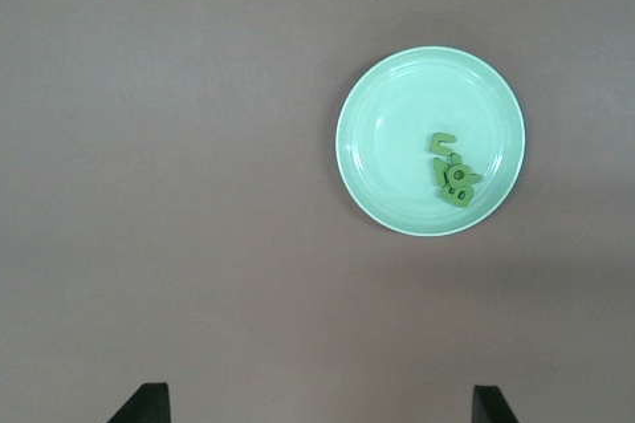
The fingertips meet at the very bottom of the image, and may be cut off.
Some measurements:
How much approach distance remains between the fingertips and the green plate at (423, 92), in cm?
Something like 40.5 centimetres.
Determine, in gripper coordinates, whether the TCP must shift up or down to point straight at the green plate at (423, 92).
It's up in the gripper's frame.
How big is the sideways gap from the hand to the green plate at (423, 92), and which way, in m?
Around 0.086 metres to the right.
